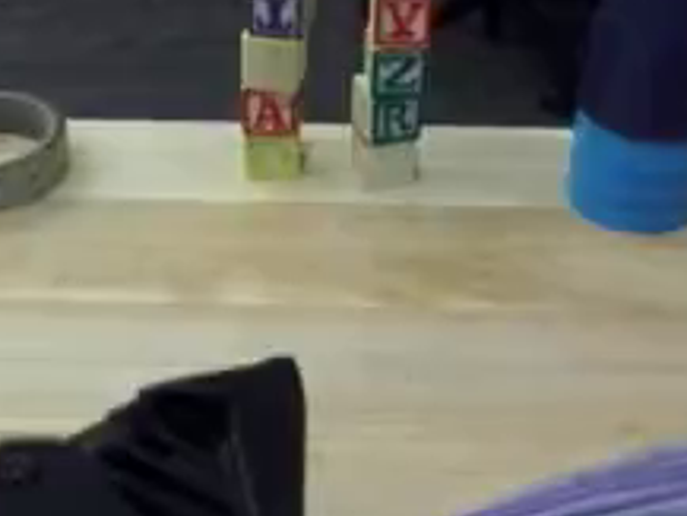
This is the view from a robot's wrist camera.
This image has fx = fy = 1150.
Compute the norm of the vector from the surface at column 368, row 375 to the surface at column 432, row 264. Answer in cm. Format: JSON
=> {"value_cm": 9.2}
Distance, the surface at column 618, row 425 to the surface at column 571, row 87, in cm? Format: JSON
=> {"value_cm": 204.8}
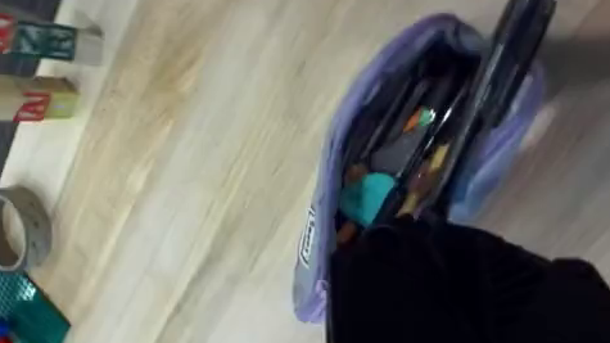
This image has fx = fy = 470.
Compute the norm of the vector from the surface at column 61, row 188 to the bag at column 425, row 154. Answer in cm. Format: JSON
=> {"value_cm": 39.8}
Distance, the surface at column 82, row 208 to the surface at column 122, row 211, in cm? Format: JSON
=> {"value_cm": 5.6}
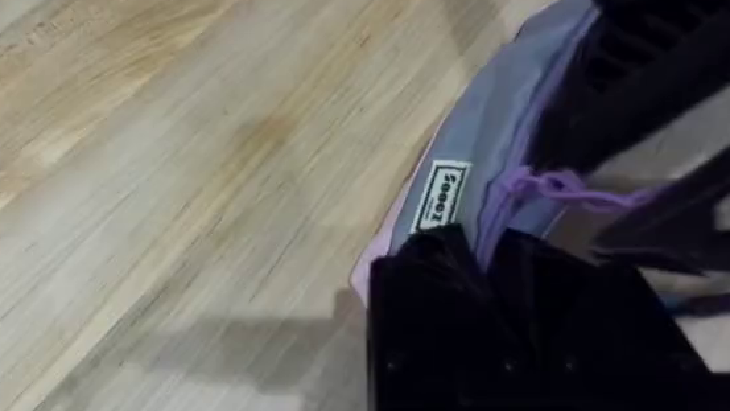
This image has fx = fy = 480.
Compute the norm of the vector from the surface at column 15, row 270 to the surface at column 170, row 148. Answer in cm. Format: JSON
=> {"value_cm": 10.2}
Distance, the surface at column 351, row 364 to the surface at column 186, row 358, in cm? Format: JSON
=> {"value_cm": 8.5}
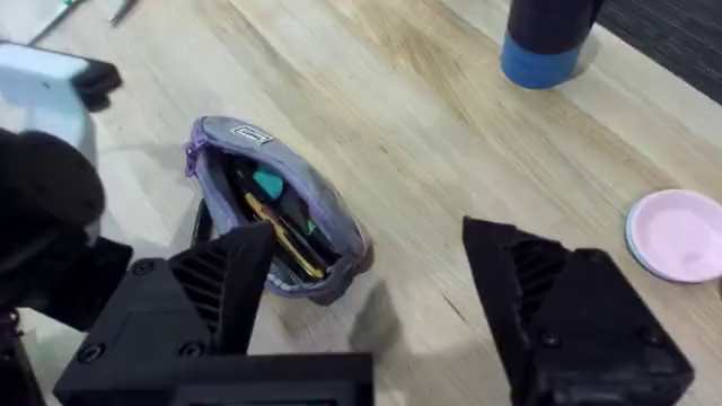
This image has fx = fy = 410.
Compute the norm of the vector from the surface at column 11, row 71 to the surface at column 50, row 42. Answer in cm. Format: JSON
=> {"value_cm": 43.7}
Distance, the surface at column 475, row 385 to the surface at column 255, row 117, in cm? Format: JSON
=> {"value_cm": 36.3}
